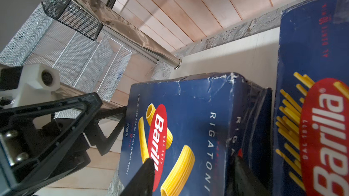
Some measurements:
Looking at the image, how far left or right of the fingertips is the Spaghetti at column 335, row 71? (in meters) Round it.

Maybe 0.10 meters right.

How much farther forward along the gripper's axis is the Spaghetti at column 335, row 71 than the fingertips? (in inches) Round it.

1 inch forward.

